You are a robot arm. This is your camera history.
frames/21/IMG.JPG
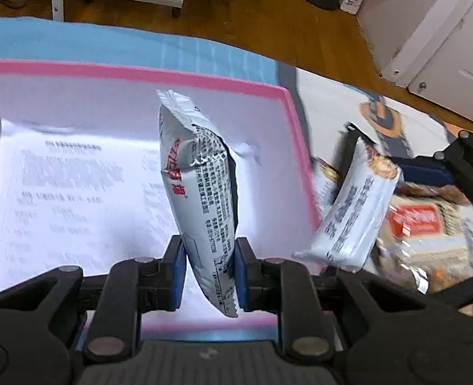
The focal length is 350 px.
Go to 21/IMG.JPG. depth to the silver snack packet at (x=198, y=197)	11.7 centimetres.
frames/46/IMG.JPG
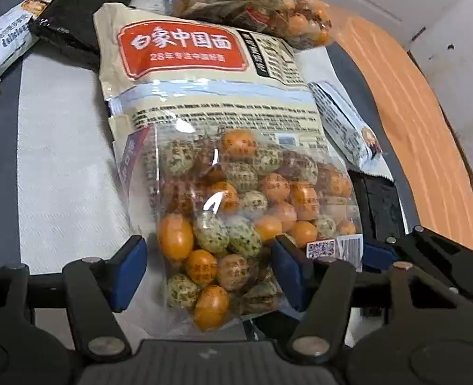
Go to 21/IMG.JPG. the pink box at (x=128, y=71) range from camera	27.1 centimetres.
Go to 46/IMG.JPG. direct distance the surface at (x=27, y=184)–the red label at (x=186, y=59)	11.3 centimetres.
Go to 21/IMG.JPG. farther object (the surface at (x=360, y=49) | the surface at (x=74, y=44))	The surface at (x=360, y=49).
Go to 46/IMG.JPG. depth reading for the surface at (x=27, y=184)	16.5 centimetres.
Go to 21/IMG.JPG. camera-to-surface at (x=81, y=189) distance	31.8 centimetres.
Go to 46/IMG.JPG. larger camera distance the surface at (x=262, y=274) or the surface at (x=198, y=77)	The surface at (x=198, y=77).
